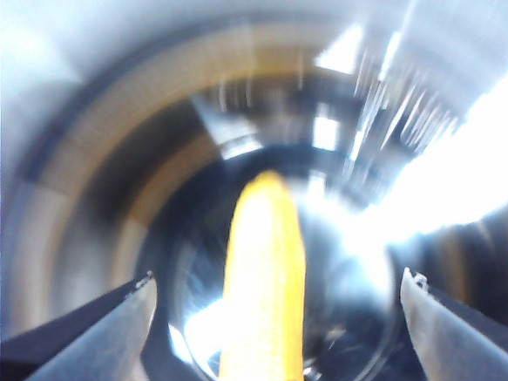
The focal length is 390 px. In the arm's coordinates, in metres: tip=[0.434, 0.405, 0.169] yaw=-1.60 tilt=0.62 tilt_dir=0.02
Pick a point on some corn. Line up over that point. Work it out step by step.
Corn: pixel (266, 257)
Going straight down, the gripper lands at: (287, 290)
Offset right in the image: about -0.010 m
Offset up in the image: about 0.016 m
Image right, in the arm's axes = (cos(yaw), sin(yaw)) = (cos(-1.60), sin(-1.60)) = (-0.029, -1.000)
Image up, in the arm's axes = (-sin(yaw), cos(yaw)) = (1.000, -0.029)
Move = offset right * image right + offset up * image up = -0.010 * (-0.029, -1.000) + 0.016 * (1.000, -0.029) = (0.016, 0.010) m
New position = tip + move = (0.434, 0.405) + (0.016, 0.010) = (0.450, 0.415) m
Length of the move = sqrt(0.016^2 + 0.010^2) = 0.019 m
Lined up before moving (within 0.02 m)? 0.019 < 0.02, so yes
